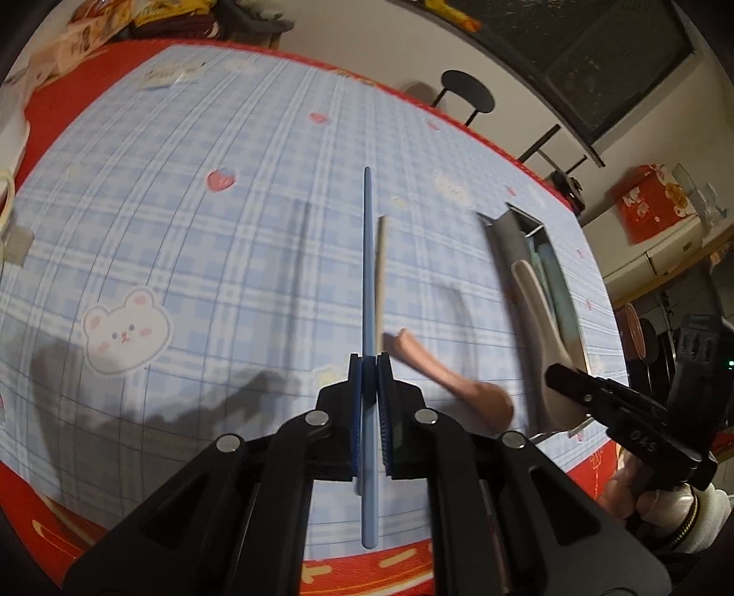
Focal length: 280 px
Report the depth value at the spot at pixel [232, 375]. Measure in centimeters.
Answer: The depth is 14.8 centimeters.
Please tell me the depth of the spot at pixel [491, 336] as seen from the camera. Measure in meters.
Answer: Somewhere near 0.257 meters.
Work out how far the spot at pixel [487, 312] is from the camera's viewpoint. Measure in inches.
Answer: Around 10.6 inches.
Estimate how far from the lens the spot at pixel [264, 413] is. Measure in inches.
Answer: 5.8 inches.
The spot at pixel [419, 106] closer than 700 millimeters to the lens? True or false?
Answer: true
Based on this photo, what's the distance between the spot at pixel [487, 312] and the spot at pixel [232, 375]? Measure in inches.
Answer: Looks like 9.3 inches.
